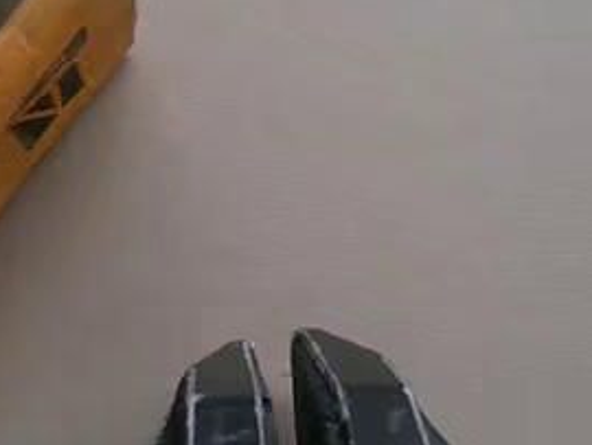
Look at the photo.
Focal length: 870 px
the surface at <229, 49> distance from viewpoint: 12.8 centimeters
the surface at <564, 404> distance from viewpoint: 10.9 centimeters
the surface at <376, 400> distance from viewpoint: 7.8 centimeters
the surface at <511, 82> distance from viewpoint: 13.1 centimeters
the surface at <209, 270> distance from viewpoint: 11.2 centimeters
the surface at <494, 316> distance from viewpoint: 11.4 centimeters
